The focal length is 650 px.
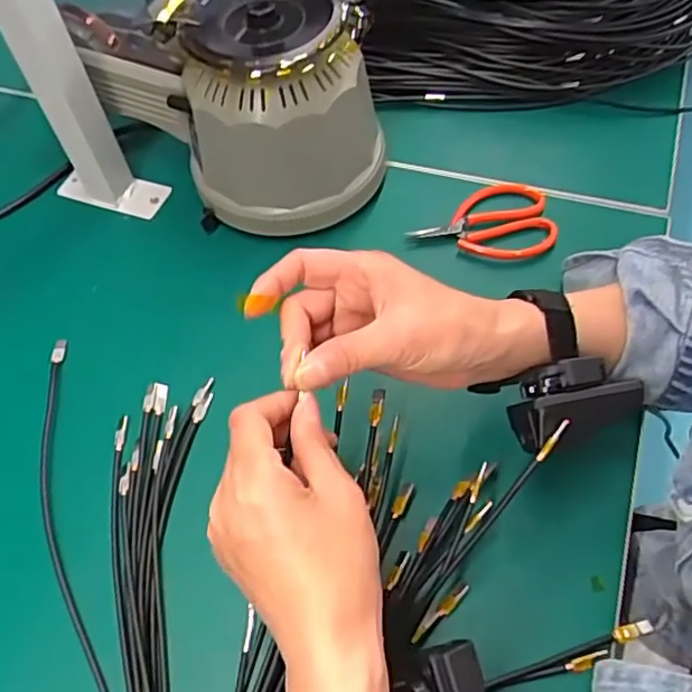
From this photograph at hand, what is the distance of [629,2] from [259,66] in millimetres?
365

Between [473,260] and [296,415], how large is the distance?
0.844ft

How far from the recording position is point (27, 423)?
0.490 meters

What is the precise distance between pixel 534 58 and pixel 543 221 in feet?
0.580

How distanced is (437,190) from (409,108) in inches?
3.89

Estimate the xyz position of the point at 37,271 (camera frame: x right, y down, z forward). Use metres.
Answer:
(-0.255, -0.062, 0.542)

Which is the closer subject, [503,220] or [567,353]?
[567,353]

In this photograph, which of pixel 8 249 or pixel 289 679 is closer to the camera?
pixel 289 679

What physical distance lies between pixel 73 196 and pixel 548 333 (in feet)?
1.442

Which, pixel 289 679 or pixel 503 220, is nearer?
pixel 289 679

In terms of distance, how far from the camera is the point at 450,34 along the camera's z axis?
613 mm

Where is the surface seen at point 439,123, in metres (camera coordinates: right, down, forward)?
(0.088, -0.209, 0.615)

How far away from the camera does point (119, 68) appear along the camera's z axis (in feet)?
1.692

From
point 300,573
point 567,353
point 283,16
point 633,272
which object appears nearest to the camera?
point 300,573

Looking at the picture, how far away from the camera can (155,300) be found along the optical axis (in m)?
0.535

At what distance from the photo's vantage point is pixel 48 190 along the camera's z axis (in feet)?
1.926

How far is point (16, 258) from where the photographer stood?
0.551m

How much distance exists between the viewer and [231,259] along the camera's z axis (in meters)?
0.538

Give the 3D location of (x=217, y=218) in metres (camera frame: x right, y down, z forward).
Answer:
(-0.106, -0.105, 0.543)

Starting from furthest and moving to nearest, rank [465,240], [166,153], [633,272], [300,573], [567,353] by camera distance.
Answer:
[166,153] > [465,240] > [633,272] > [567,353] > [300,573]

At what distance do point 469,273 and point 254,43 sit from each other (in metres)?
0.234

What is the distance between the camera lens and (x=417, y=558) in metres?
0.389

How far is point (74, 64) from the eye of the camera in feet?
1.578
